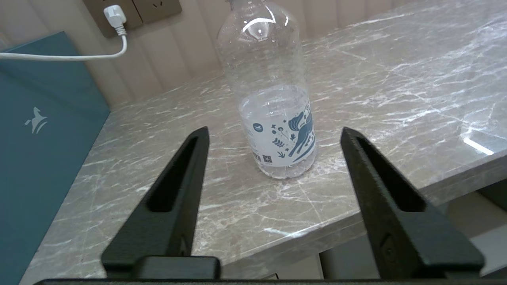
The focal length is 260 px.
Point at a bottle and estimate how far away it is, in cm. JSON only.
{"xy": [258, 38], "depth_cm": 19.1}
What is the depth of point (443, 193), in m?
0.24
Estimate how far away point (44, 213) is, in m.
0.32
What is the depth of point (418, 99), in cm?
33.8
